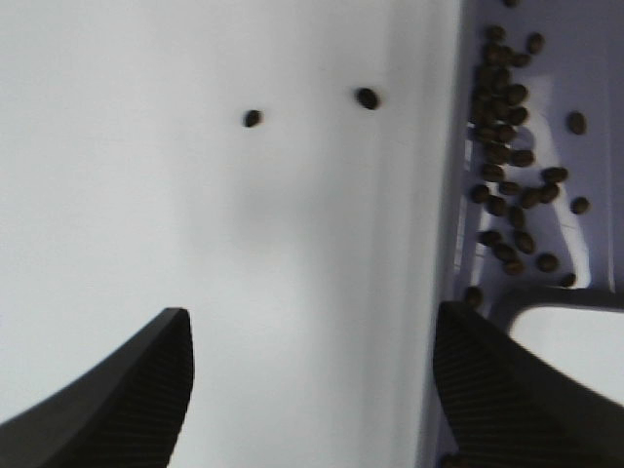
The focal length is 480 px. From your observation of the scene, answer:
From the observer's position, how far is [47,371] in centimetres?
31.7

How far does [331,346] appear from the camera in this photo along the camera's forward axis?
30.9cm

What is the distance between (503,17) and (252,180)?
0.550ft

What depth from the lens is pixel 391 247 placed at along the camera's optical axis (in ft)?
0.970

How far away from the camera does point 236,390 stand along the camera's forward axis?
316 mm

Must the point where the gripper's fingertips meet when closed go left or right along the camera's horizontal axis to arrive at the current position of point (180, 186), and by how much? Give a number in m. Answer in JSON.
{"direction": "left", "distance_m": 0.078}

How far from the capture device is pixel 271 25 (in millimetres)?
271

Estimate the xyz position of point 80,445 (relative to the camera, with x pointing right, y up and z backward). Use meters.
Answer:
(-0.031, -0.031, -0.065)

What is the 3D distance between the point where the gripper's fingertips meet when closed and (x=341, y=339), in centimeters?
19.4

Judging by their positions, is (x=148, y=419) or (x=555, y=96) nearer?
(x=148, y=419)

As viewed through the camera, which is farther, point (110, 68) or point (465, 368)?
point (110, 68)

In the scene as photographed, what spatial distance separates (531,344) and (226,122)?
232mm

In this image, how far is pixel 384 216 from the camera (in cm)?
29.2

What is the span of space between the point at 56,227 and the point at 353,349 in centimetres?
20.0

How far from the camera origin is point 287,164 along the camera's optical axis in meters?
0.287

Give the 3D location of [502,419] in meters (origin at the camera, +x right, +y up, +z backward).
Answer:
(0.034, -0.036, -0.085)

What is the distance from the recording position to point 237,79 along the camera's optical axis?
277mm

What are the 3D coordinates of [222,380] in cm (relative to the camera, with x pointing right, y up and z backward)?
(-5.7, -10.9, -31.5)

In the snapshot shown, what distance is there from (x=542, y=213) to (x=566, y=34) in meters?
0.100

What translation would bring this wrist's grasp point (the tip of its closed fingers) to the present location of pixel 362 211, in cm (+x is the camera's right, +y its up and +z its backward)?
(3.2, 3.3, -17.1)

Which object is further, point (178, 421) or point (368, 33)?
point (368, 33)

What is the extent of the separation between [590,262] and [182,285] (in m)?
0.251

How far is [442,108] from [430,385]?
0.572 ft

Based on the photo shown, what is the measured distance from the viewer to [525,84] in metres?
0.274

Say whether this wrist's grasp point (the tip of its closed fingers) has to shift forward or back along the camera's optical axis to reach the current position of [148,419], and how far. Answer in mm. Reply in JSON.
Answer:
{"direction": "back", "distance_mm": 29}
